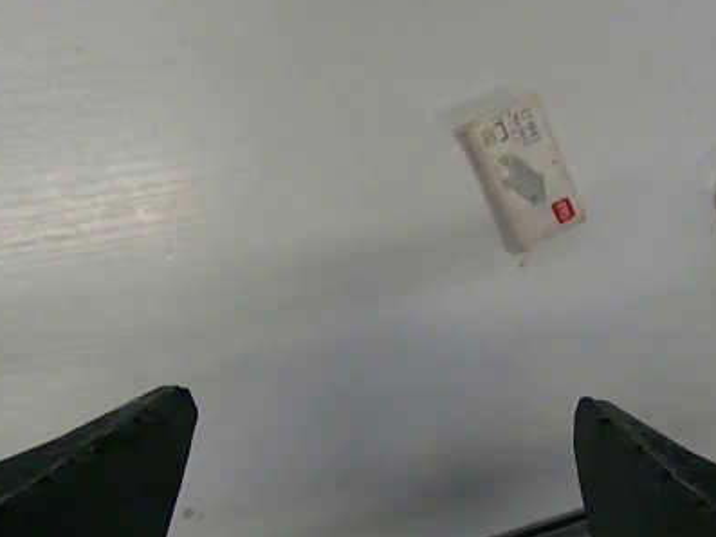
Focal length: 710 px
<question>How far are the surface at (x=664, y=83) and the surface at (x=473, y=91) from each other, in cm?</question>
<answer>8.6 cm</answer>
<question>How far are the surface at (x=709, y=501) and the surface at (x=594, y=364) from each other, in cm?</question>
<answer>21.7 cm</answer>
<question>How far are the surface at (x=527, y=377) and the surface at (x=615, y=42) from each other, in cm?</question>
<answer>14.2 cm</answer>
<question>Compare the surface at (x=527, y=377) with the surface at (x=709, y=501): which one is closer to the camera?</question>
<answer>the surface at (x=709, y=501)</answer>
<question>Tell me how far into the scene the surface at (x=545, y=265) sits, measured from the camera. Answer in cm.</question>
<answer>28.7 cm</answer>
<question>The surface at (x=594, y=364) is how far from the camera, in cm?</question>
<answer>29.2 cm</answer>
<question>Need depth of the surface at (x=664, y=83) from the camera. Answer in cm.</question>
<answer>29.6 cm</answer>
